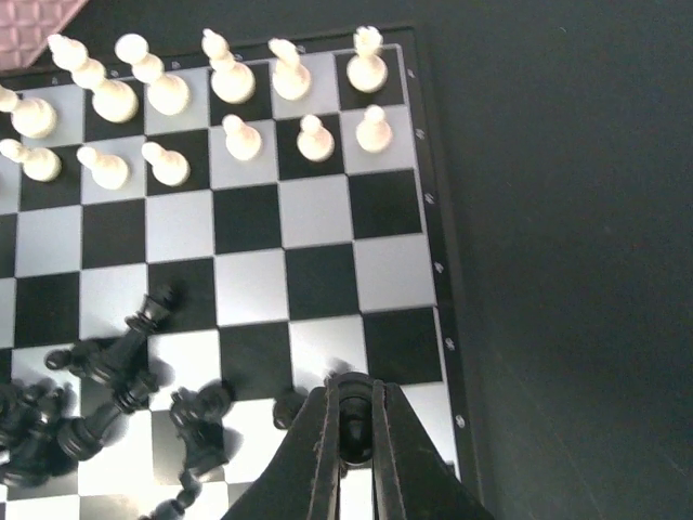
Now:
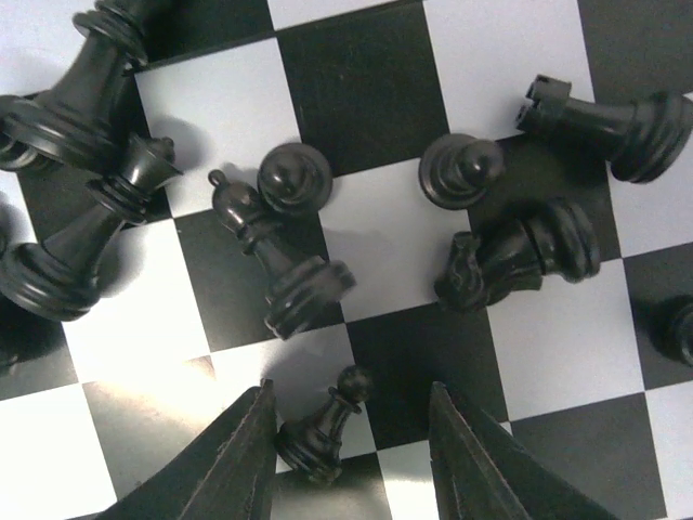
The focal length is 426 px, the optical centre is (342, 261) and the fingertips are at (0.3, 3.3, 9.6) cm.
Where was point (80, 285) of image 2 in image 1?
[94, 444]
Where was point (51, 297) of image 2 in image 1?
[79, 451]
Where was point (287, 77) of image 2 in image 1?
[219, 349]
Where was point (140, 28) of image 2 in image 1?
[154, 324]
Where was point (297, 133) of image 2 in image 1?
[219, 377]
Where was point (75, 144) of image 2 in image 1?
[111, 380]
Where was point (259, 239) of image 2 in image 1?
[187, 434]
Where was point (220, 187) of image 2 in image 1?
[175, 403]
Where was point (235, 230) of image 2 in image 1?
[177, 425]
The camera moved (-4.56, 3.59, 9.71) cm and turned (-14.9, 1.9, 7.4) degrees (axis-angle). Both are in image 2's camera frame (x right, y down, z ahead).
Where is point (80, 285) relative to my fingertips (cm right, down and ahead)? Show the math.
Match in image 1: (94, 444)
Lens distortion: too large to triangulate
Estimated depth ≈ 8.2 cm
Right of the camera = (x - centre x) · depth / focal length = (80 - 342) · 8.2 / 426 = -5.0 cm
Down from the camera = (y - centre y) · depth / focal length = (285 - 261) · 8.2 / 426 = 0.5 cm
Offset = (right, down, depth) - fingertips = (-5.0, 0.5, 8.2) - (0.3, 3.3, 9.6) = (-5.3, -2.8, -1.4) cm
Is that point where the fingertips would close? no
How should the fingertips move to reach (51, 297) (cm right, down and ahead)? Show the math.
Match in image 1: (79, 451)
Lens distortion: too large to triangulate
Estimated depth ≈ 7.9 cm
Right of the camera = (x - centre x) · depth / focal length = (51 - 342) · 7.9 / 426 = -5.4 cm
Down from the camera = (y - centre y) · depth / focal length = (297 - 261) · 7.9 / 426 = 0.7 cm
Offset = (right, down, depth) - fingertips = (-5.4, 0.7, 7.9) - (0.3, 3.3, 9.6) = (-5.7, -2.6, -1.7) cm
Is that point where the fingertips would close? no
